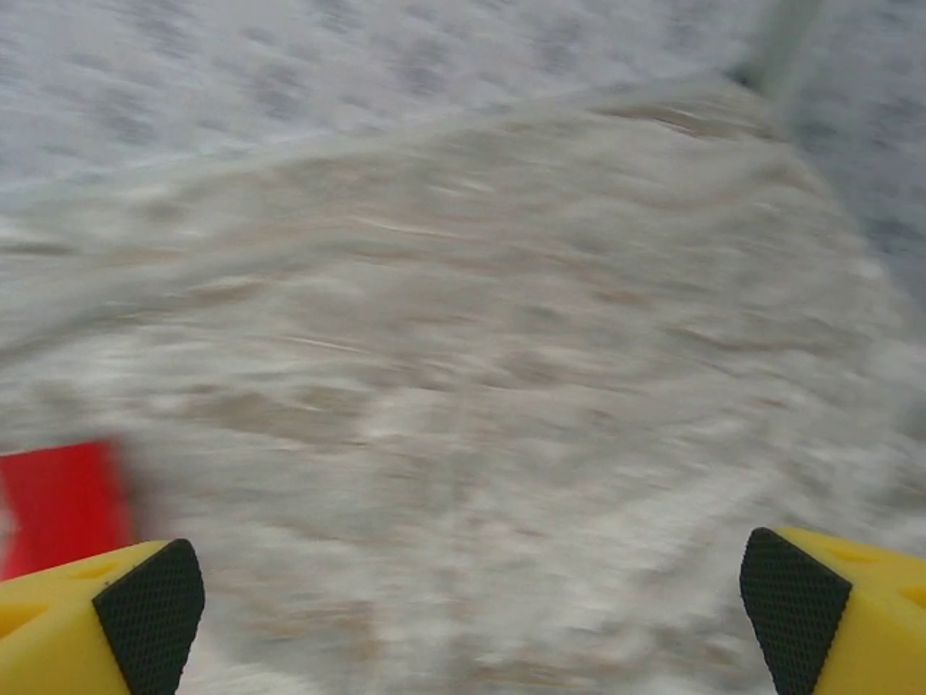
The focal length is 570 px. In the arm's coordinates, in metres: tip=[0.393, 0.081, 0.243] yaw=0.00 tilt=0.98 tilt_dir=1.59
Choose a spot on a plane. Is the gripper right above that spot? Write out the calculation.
Plane: at (58, 501)
Going straight down, the gripper lands at: (483, 643)
Offset right in the picture ≈ -0.221 m
Offset up in the picture ≈ 0.066 m
Picture right, in the arm's axes = (cos(yaw), sin(yaw)) = (cos(0.00), sin(0.00)) = (1.000, 0.000)
Picture up, in the arm's axes = (-sin(yaw), cos(yaw)) = (0.000, 1.000)
Move = offset right × picture right + offset up × picture up = -0.221 × (1.000, 0.000) + 0.066 × (0.000, 1.000) = (-0.221, 0.066) m
Goal = tip + move = (0.393, 0.081) + (-0.221, 0.066) = (0.172, 0.147) m
Distance to move = √((-0.221)² + 0.066²) = 0.231 m
Lined up (within 0.02 m)? 0.231 ≥ 0.02, so no
